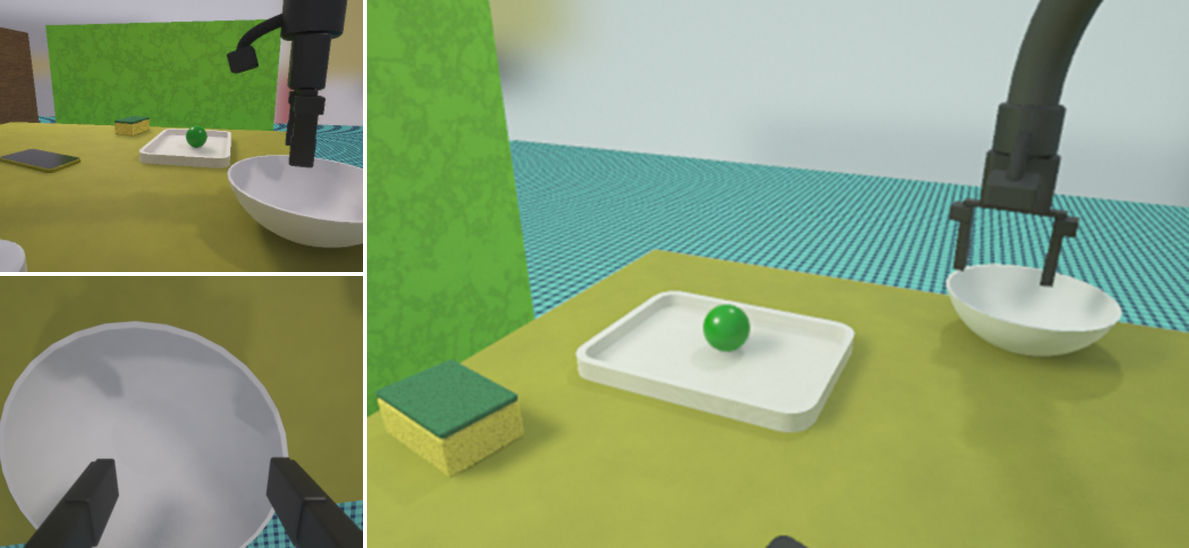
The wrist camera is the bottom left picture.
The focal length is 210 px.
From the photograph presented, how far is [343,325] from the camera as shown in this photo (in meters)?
0.16

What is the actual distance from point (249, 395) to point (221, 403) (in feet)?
0.10

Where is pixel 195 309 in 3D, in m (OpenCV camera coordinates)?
(0.010, -0.076, 0.158)

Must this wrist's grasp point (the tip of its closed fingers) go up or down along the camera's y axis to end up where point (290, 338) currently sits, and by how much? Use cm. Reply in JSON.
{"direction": "up", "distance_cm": 9.0}

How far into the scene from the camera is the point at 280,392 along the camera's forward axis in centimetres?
17.5

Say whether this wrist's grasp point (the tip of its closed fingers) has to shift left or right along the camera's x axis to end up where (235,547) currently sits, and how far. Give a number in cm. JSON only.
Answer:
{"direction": "right", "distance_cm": 3.3}

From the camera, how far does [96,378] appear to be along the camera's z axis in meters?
0.15

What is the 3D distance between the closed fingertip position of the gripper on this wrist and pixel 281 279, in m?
0.15

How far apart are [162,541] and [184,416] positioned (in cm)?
10.6

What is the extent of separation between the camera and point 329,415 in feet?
0.59

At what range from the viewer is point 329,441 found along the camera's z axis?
7.34 inches

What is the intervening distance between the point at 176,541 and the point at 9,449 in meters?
0.14

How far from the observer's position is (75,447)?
176 mm

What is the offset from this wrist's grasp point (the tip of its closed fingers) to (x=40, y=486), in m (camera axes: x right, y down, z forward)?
(-0.110, 0.020, 0.045)

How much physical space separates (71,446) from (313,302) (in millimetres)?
214

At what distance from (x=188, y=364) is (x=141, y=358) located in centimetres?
3.2

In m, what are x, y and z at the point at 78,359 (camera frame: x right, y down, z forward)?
(-0.064, -0.033, 0.132)

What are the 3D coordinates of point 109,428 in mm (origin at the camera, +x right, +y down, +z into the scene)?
(-62, 14, 184)

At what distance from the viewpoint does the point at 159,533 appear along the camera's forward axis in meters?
0.18

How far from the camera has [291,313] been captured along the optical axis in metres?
0.16

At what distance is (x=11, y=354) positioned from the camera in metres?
0.17

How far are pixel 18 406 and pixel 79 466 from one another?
0.07 m
